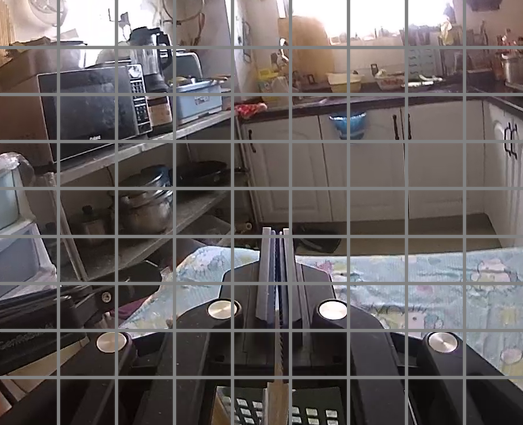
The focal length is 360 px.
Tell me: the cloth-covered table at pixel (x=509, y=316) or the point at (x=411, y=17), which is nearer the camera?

The cloth-covered table at pixel (x=509, y=316) is nearer.

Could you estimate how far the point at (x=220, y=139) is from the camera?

About 193 centimeters from the camera.

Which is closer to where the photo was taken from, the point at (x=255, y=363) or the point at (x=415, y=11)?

I'd say the point at (x=255, y=363).

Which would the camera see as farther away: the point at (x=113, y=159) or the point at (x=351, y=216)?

The point at (x=351, y=216) is more distant.

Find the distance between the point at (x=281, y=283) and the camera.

Its depth is about 10 centimeters.

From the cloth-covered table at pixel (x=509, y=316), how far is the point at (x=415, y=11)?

Roughly 207 centimeters in a straight line.

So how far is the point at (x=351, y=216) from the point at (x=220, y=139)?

The distance is about 83 centimeters.

